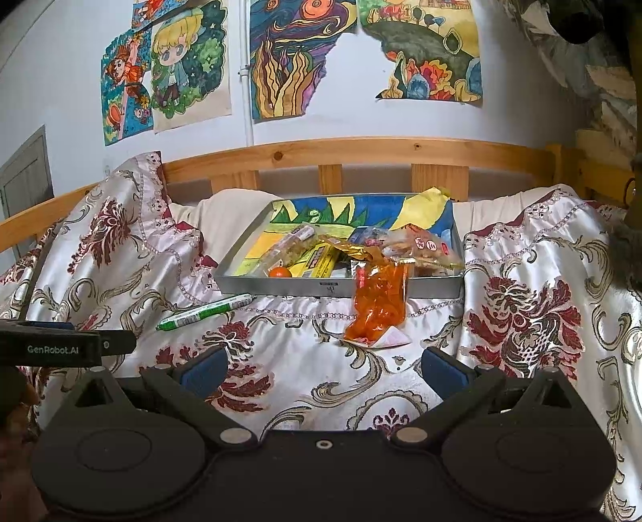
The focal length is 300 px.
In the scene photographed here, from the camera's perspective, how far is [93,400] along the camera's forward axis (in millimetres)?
63

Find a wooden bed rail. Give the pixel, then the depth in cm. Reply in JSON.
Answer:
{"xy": [361, 149], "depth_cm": 54.9}

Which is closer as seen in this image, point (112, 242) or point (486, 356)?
point (486, 356)

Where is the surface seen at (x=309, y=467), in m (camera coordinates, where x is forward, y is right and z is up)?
(0.048, -0.003, -0.035)

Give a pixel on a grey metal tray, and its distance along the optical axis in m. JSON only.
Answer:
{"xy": [280, 287], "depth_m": 0.406}

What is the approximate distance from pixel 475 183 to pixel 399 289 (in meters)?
0.37

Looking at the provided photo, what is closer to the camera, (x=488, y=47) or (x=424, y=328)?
(x=424, y=328)

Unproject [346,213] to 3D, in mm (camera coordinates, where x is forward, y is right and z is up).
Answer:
(559, 42, 120)

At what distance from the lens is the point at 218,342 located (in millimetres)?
333

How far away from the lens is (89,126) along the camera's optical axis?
2.284 ft

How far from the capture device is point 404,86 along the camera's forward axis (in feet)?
1.74

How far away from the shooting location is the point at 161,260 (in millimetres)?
420

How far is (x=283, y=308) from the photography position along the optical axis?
386mm

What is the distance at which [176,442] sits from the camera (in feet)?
0.16

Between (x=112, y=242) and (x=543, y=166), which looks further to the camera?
(x=543, y=166)

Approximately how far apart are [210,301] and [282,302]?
119 mm

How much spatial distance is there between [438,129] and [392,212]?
0.23 m

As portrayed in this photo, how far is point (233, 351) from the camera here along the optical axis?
31.9 cm

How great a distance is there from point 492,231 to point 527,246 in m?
0.06

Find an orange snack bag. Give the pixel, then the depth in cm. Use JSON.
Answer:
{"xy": [378, 302], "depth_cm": 32.7}
